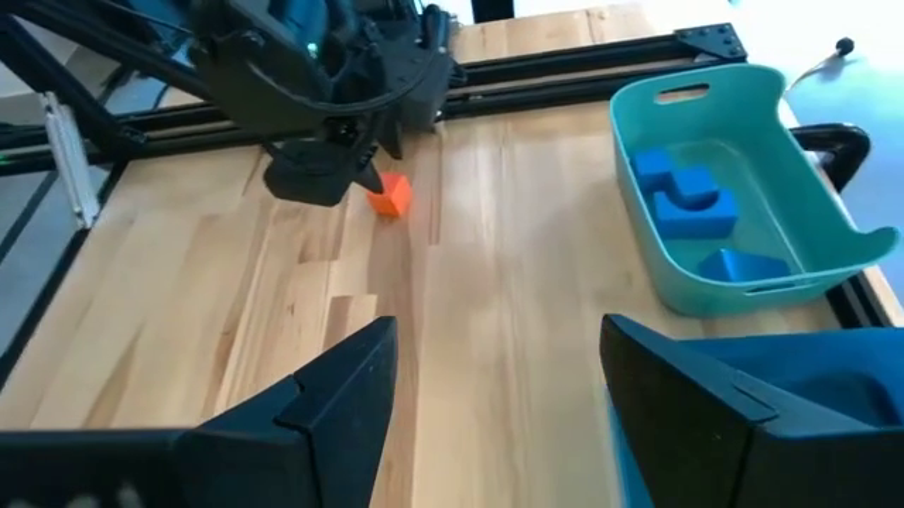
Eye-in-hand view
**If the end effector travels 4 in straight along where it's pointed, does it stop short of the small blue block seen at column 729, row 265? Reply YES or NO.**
YES

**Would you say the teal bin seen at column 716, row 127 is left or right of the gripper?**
Right!

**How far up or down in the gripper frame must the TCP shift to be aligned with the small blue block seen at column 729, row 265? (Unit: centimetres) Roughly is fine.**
Shift 7 cm down.

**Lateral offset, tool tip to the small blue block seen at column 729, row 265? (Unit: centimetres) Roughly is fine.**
It comes to 19 cm to the right.

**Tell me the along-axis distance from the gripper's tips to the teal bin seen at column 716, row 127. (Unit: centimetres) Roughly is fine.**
Something like 34 cm.

